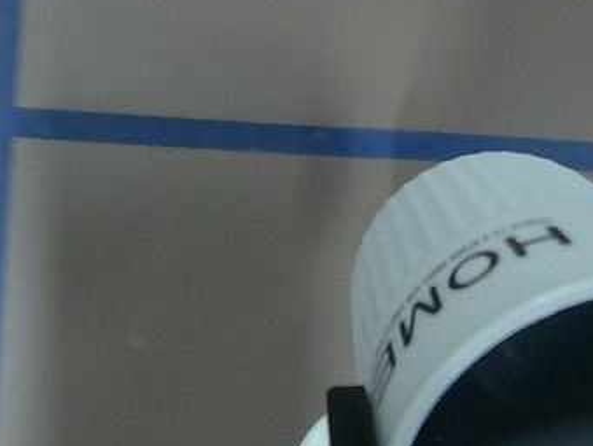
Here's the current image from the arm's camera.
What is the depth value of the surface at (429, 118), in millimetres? 267 millimetres
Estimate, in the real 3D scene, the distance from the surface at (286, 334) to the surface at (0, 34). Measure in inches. 5.3 inches
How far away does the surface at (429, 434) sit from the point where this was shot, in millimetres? 144 millimetres
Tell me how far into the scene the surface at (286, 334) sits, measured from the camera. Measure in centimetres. 28.3 centimetres
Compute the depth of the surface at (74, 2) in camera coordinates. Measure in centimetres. 24.7 centimetres
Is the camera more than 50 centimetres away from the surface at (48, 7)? no
